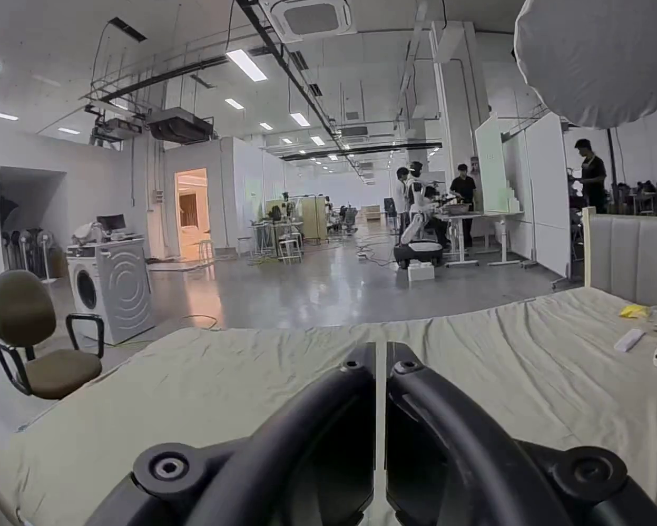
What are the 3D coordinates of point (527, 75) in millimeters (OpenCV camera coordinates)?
(866, -816, 939)

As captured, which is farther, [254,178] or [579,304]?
[254,178]

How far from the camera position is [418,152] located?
6938mm

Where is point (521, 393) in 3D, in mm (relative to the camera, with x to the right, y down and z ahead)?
(437, 334, 577)

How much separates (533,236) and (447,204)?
148.4cm

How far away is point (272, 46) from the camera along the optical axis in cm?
382.1

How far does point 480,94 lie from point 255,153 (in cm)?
581.9

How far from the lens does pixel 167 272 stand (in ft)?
18.87

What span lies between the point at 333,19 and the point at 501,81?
4995mm

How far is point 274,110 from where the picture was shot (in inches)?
297.28

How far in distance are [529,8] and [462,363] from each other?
4.480 feet

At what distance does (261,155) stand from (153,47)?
4100 mm

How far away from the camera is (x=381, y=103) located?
7.33 meters

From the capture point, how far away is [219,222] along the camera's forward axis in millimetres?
7094

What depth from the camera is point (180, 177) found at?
23.633ft

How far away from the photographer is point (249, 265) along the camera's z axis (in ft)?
19.51

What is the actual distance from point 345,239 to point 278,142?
3.28 metres

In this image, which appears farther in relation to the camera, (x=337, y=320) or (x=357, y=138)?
(x=357, y=138)

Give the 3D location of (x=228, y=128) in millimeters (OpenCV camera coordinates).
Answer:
(-2844, -3518, 7390)

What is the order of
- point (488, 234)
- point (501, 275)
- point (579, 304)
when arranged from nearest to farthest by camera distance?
point (579, 304) → point (501, 275) → point (488, 234)

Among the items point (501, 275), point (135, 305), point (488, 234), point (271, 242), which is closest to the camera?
point (135, 305)

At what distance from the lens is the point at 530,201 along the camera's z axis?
306.5cm

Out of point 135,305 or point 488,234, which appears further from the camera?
point 488,234
